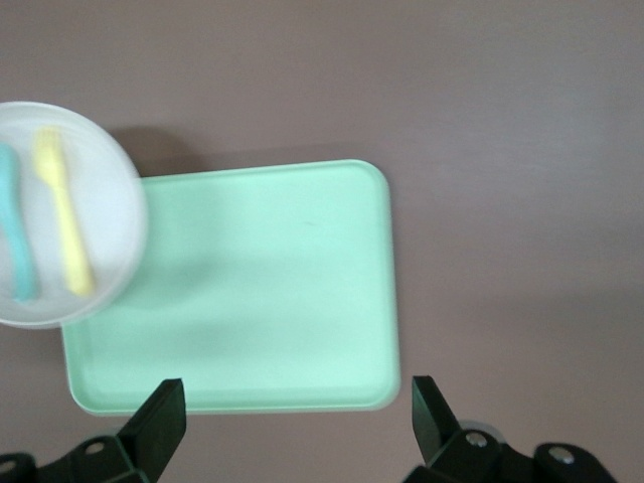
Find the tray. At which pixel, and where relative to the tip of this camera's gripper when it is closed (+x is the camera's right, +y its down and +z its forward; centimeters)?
(262, 292), offset (-5.7, -0.6, 26.0)

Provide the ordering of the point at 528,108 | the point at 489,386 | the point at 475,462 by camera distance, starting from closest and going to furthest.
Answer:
the point at 475,462 → the point at 528,108 → the point at 489,386

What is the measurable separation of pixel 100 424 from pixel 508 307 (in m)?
0.471

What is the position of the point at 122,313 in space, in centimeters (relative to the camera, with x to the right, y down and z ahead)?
(-22.7, 7.9, 43.4)

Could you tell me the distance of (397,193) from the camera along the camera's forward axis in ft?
1.302

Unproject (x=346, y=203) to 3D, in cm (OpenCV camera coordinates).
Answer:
(2.3, -4.1, 40.5)

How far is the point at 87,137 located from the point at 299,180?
0.213m

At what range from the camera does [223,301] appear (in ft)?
1.397

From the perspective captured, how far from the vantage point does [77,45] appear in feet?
1.358

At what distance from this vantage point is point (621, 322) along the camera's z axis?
1.266ft

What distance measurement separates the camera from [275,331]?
0.426m

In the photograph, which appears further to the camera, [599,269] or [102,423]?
[102,423]

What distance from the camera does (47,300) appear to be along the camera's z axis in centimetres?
39.2

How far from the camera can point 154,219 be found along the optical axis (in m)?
0.421

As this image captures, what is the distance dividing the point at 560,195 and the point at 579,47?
0.140 m

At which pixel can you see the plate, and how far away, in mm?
[96,216], 396 mm

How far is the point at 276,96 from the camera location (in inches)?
15.76

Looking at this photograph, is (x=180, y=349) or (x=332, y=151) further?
(x=180, y=349)

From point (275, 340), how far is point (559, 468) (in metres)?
0.357
